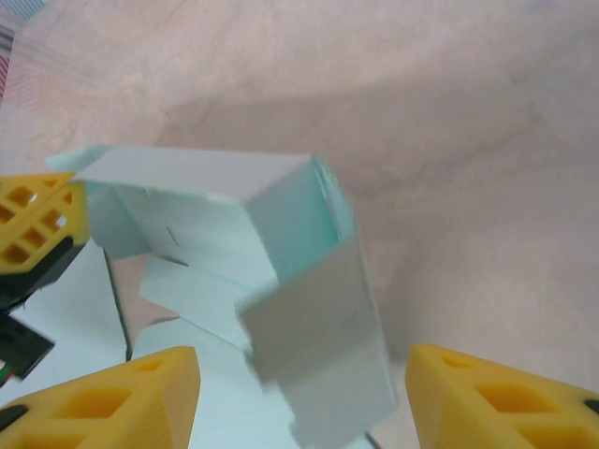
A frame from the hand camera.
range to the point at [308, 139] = 23.1 centimetres
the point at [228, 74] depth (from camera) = 28.7 centimetres
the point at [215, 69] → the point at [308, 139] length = 12.2 centimetres
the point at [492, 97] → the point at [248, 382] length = 20.8 centimetres
